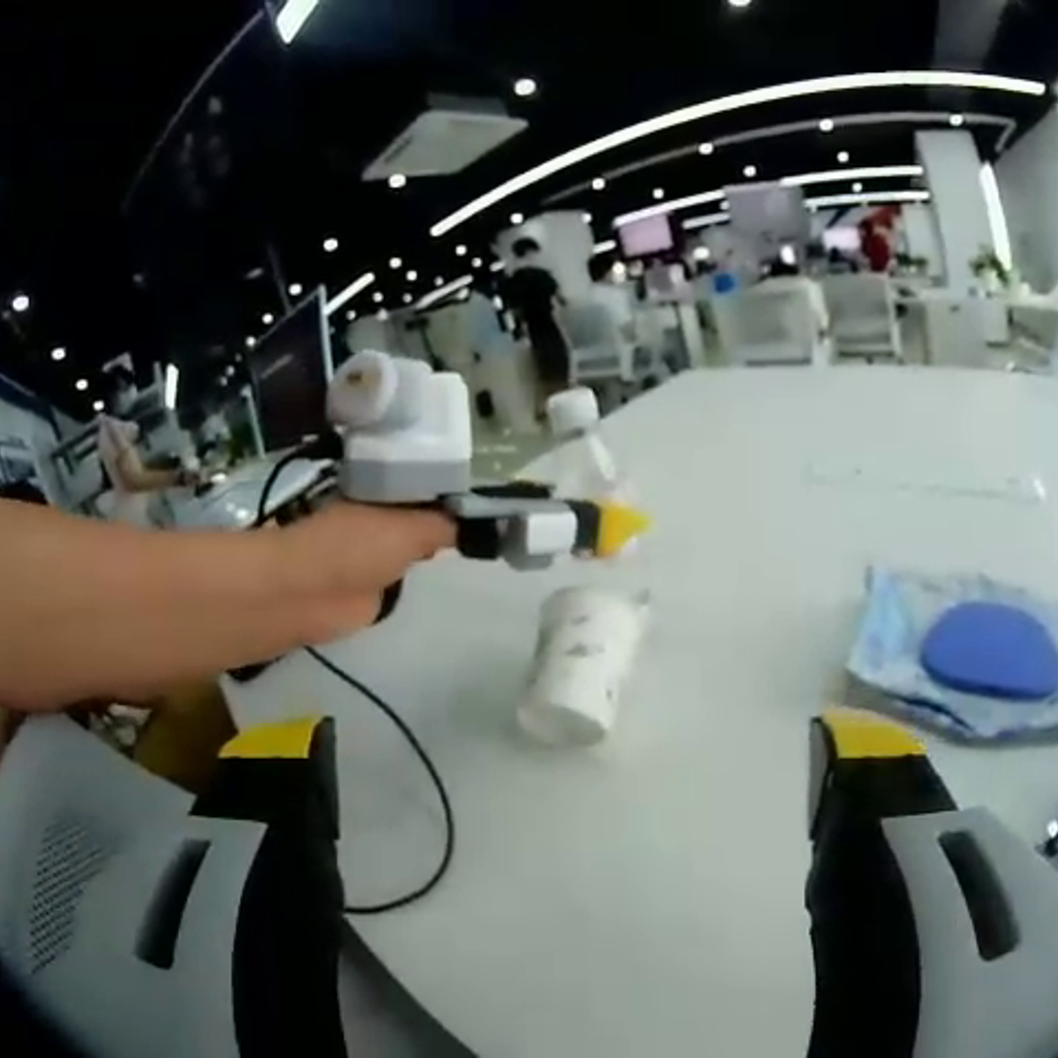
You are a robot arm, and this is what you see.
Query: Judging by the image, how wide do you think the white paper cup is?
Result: 5.7 centimeters
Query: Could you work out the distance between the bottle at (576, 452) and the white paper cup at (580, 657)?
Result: ~13.5 centimeters
